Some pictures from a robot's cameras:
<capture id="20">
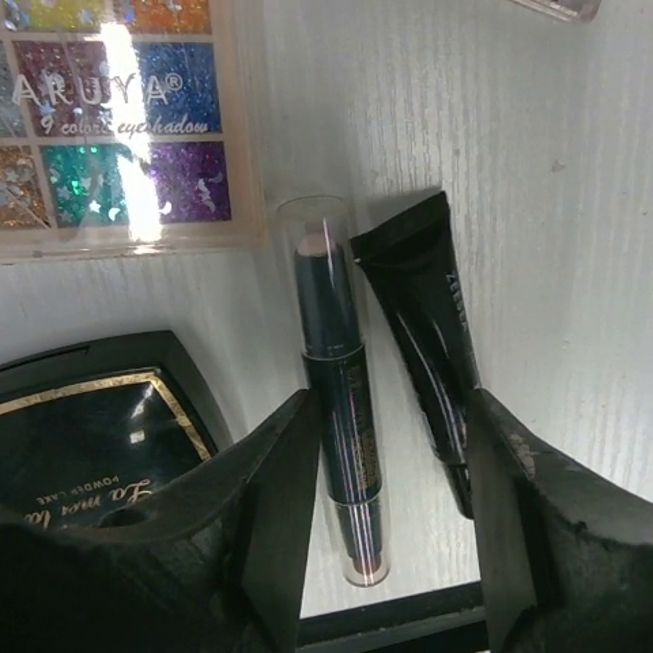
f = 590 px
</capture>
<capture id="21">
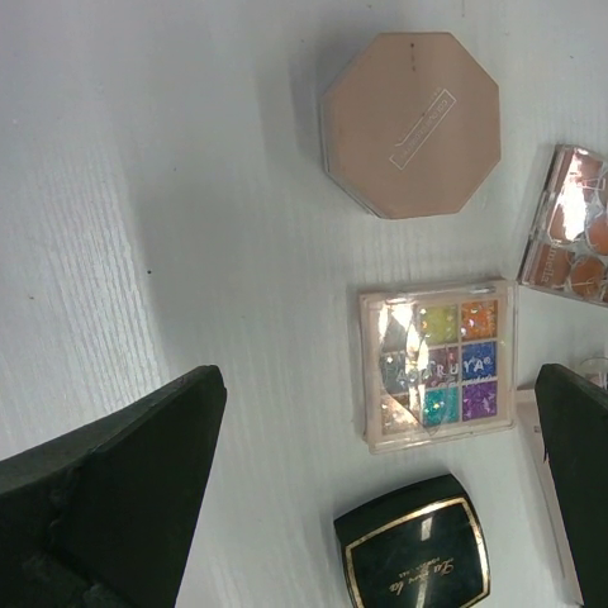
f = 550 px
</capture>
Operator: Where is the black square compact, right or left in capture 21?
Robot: right
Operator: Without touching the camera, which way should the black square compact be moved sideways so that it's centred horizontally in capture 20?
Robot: right
